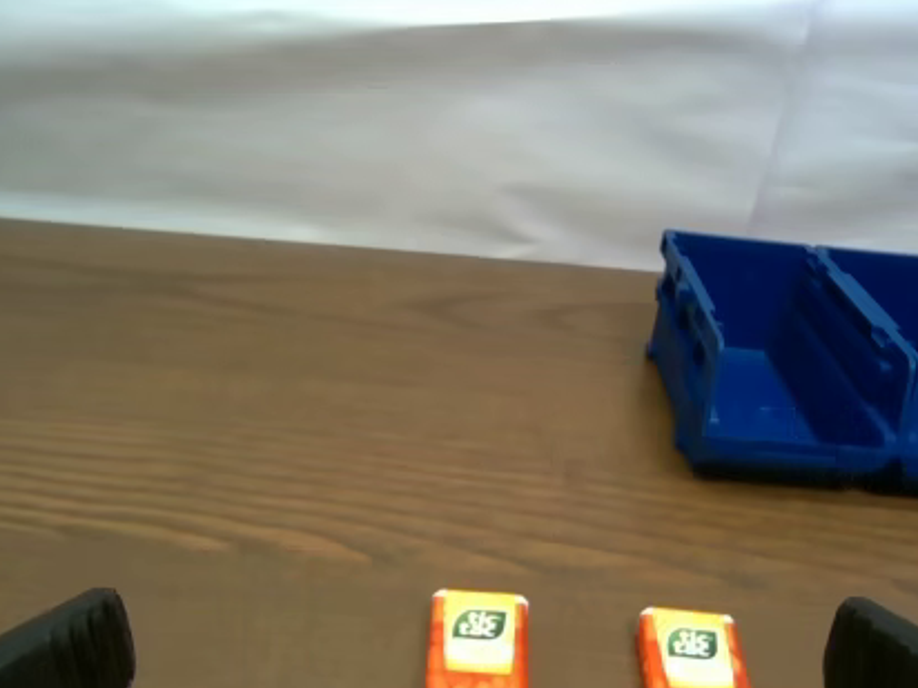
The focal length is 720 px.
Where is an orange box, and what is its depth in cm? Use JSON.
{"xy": [475, 675], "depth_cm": 25.9}
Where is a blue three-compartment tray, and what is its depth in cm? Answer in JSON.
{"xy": [787, 328], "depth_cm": 46.6}
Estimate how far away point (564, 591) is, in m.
0.312
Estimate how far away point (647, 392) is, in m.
0.453
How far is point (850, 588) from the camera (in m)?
0.326
